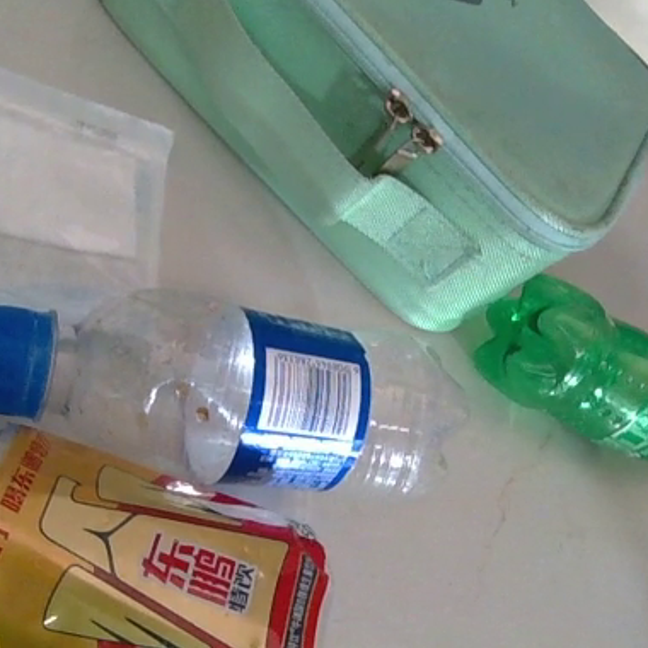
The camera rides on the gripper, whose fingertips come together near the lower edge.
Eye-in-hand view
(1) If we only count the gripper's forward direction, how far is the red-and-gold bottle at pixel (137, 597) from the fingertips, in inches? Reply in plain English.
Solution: The fingertips would draw even with the red-and-gold bottle at pixel (137, 597) after a forward move of 1.8 inches.
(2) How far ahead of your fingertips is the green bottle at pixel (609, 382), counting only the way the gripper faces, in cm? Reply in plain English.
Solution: The remaining forward travel before the fingers are even with the green bottle at pixel (609, 382) is 20.7 centimetres.
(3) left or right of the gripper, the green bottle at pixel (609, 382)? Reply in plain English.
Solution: For alignment with the green bottle at pixel (609, 382), the direction of travel is right.
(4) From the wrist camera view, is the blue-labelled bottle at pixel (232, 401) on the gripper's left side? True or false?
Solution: True
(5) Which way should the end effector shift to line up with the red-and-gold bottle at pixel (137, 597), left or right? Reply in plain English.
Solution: Measured against the claw, the red-and-gold bottle at pixel (137, 597) lies left.
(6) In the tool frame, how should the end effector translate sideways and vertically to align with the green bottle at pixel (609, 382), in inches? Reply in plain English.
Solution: The alignment correction needed for the green bottle at pixel (609, 382) in the gripper frame is 5.1 inches to the right and 2.4 inches down.
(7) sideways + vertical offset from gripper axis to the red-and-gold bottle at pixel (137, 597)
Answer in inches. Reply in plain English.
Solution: Aligning the claw with the red-and-gold bottle at pixel (137, 597) in the gripper's frame takes 1.7 inches to the left and 1.5 inches down.
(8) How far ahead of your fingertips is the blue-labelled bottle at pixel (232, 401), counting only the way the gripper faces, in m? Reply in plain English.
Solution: Measured along the approach axis, the fingertips are short of the blue-labelled bottle at pixel (232, 401) by 0.100 metres.
